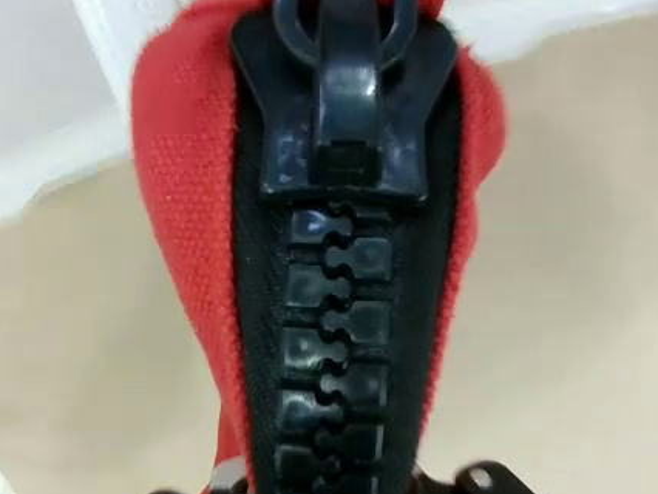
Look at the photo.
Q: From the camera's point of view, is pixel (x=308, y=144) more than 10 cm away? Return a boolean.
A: false
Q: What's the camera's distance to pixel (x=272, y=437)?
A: ~6.8 cm
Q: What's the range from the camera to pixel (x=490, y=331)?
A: ~32.7 cm
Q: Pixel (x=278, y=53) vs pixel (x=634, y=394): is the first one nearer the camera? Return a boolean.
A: true
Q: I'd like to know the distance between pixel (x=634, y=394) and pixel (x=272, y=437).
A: ~36.4 cm
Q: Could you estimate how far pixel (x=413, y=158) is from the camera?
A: ~6.6 cm
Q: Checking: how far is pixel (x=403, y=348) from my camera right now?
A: ~6.7 cm
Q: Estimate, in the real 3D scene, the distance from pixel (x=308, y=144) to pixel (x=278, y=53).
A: ~1.6 cm
